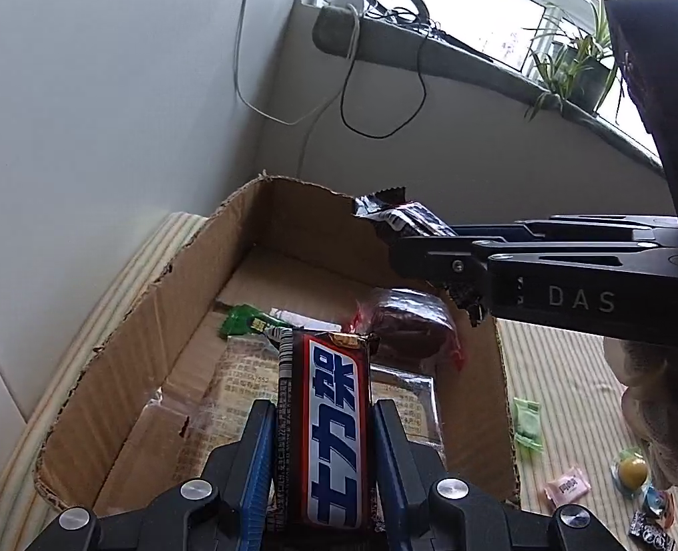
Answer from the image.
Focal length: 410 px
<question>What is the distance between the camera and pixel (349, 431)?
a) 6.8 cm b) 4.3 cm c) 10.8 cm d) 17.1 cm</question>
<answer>c) 10.8 cm</answer>
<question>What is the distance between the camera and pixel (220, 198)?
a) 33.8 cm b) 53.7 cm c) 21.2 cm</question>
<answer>b) 53.7 cm</answer>
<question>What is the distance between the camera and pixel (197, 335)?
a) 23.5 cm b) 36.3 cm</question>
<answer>a) 23.5 cm</answer>
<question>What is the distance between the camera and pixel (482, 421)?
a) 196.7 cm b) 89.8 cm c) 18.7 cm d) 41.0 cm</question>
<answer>c) 18.7 cm</answer>
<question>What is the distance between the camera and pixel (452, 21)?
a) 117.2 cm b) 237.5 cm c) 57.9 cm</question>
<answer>a) 117.2 cm</answer>
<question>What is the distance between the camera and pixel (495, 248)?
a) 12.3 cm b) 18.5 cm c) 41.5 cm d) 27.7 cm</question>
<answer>a) 12.3 cm</answer>
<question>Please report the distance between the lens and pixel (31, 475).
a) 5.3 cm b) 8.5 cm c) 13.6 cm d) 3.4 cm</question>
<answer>c) 13.6 cm</answer>
